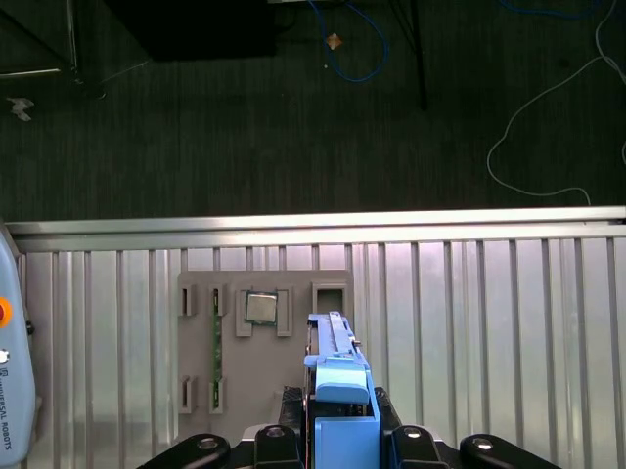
depth check: the disk at <339, 376> vs the grey fixture plate at <265, 341>, which is farther
Answer:
The grey fixture plate
Give the depth of point <297, 136> relative to the camera. No need to be exact.
Answer:
4 ft
Estimate the distance that separates point <517, 93> and the slatted table at <488, 341>. No need to be exact.
Answer:
4 ft
how about the slatted table at <488, 341>, is it farther than 1 ft from the camera
(yes/no)
Answer:
Yes
What's the depth to point <511, 15>? No need to be exact.
Answer:
4 ft
